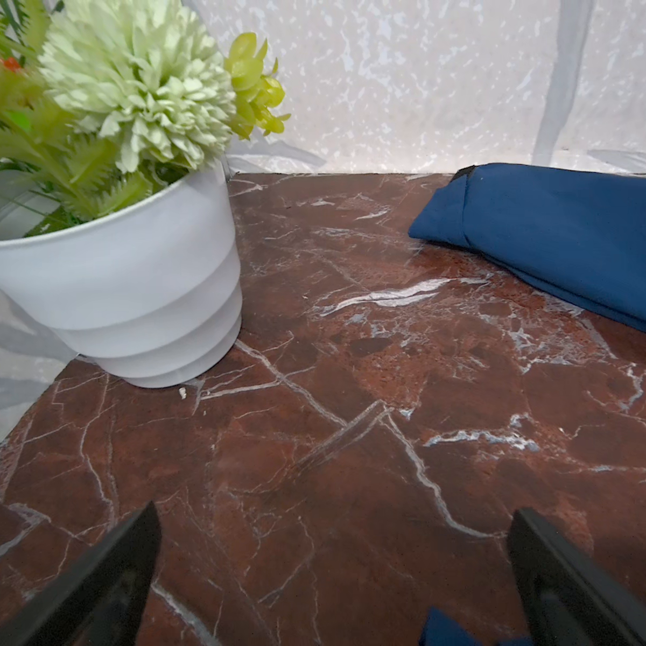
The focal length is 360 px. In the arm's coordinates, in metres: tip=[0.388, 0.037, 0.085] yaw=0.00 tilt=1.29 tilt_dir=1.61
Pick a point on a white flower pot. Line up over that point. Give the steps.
White flower pot: at (109, 280)
Spot straight below the gripper: (352, 605)
Error right in the image ≈ -0.094 m
Error up in the image ≈ 0.092 m
Image right, in the arm's axes = (cos(yaw), sin(yaw)) = (cos(0.00), sin(0.00)) = (1.000, 0.000)
Image up, in the arm's axes = (-sin(yaw), cos(yaw)) = (0.000, 1.000)
Move = error right × image right + error up × image up = -0.094 × (1.000, 0.000) + 0.092 × (0.000, 1.000) = (-0.094, 0.092) m
Goal = tip + move = (0.388, 0.037) + (-0.094, 0.092) = (0.294, 0.129) m
Length of the move = √((-0.094)² + 0.092²) = 0.132 m
Lined up to begin with (within 0.02 m)? 0.132 ≥ 0.02, so no
